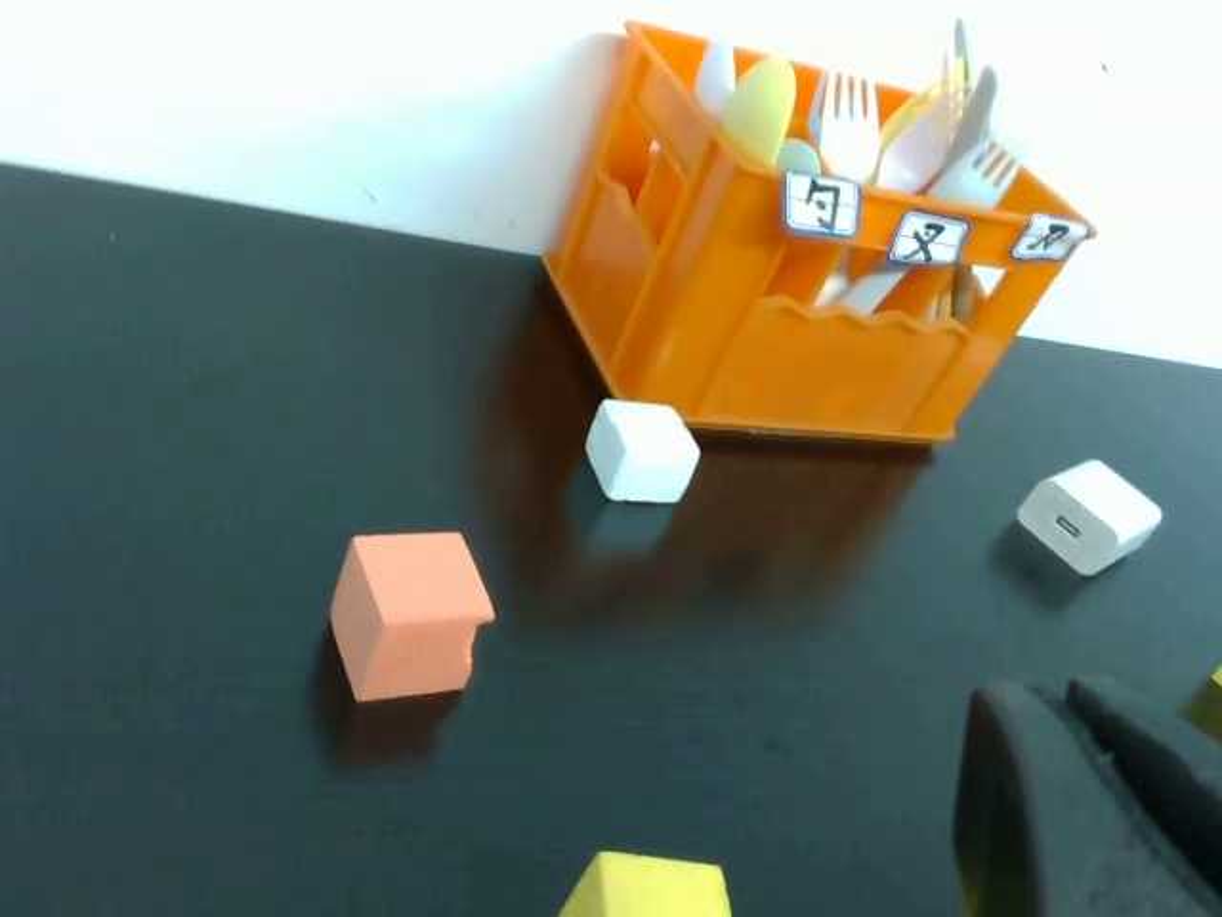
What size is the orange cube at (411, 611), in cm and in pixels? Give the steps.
Physical size ~ 5.2 cm
Endpoints: (403, 533), (420, 694)
Size in the image = sqrt((420 - 403)**2 + (694 - 533)**2) = 162 px
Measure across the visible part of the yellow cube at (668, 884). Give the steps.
Physical size ~ 4.0 cm
Endpoints: (579, 884), (724, 884)
Size in the image = 724 - 579 = 145 px
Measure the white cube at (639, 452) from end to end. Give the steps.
Physical size ~ 5.0 cm
Endpoints: (586, 447), (698, 458)
Size in the image = sqrt((698 - 586)**2 + (458 - 447)**2) = 113 px
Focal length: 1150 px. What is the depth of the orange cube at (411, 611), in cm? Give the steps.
Distance from the camera = focal length * physical size / size in the image = 1150 * 5.2 / 162 = 36.9 cm
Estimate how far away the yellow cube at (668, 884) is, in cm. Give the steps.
Distance from the camera = focal length * physical size / size in the image = 1150 * 4.0 / 145 = 31.7 cm
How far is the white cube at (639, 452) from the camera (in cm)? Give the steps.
Distance from the camera = focal length * physical size / size in the image = 1150 * 5.0 / 113 = 50.9 cm
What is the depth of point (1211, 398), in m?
0.845
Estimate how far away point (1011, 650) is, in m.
0.509
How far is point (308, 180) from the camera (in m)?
0.566
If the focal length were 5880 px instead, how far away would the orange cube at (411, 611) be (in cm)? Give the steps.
Distance from the camera = focal length * physical size / size in the image = 5880 * 5.2 / 162 = 188.7 cm
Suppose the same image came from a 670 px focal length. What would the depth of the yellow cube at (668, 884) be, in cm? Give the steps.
Distance from the camera = focal length * physical size / size in the image = 670 * 4.0 / 145 = 18.5 cm
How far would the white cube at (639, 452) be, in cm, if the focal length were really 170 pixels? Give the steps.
Distance from the camera = focal length * physical size / size in the image = 170 * 5.0 / 113 = 7.5 cm
